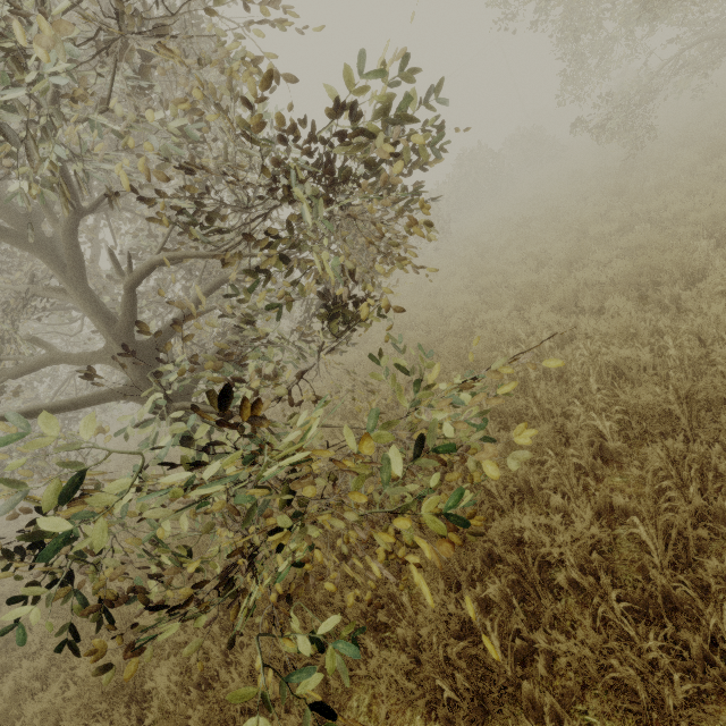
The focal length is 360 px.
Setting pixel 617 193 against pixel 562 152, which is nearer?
pixel 617 193

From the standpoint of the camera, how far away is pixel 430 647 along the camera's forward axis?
2.93 metres

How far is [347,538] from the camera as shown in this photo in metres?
2.26

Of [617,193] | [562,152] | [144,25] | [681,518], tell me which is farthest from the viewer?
[562,152]

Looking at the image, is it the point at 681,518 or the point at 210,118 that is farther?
the point at 681,518

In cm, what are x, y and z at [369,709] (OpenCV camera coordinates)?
(5, 299, 313)

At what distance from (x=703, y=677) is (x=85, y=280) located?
708cm

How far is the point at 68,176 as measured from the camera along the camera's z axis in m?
3.94

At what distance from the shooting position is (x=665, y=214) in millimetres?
7363

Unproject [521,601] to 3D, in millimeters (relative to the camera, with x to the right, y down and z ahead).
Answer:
(1412, 2130, 3238)

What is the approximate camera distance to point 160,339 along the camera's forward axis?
537cm

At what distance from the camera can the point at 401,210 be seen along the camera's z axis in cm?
270

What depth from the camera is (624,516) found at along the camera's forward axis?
11.0 ft

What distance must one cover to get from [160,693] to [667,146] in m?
18.0

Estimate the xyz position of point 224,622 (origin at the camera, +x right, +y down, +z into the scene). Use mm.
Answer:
(-1779, 3319, 4648)

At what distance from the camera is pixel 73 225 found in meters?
4.35

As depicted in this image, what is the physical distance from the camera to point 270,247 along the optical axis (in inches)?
107

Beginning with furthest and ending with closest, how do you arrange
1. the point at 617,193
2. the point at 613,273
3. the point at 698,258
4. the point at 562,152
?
the point at 562,152
the point at 617,193
the point at 613,273
the point at 698,258

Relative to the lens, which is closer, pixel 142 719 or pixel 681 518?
pixel 681 518

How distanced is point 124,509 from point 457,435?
388 cm

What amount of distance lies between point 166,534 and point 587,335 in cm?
617

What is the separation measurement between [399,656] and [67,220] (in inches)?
226

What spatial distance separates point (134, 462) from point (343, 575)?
11.4m
